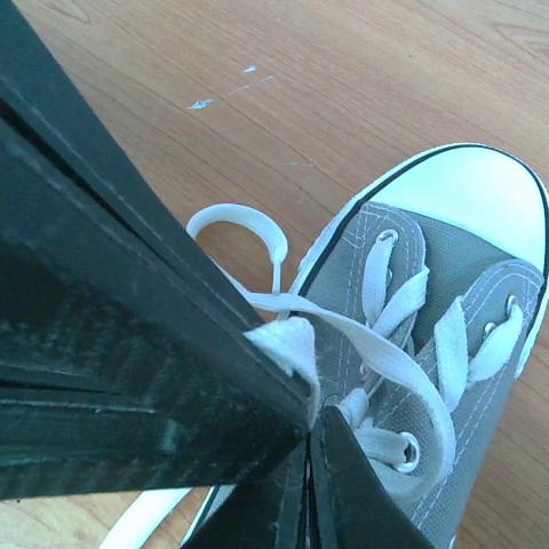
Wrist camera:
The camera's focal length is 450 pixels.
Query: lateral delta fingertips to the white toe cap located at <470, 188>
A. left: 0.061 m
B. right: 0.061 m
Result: B.
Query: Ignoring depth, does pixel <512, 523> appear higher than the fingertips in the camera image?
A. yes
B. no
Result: B.
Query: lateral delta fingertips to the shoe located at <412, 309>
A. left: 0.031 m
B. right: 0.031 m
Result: B.
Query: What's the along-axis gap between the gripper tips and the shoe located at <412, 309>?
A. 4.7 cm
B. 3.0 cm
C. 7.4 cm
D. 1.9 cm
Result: A.
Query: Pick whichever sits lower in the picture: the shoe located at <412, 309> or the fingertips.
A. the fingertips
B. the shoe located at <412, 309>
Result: A.
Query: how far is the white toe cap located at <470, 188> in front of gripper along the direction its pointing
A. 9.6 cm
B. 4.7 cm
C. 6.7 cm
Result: A.
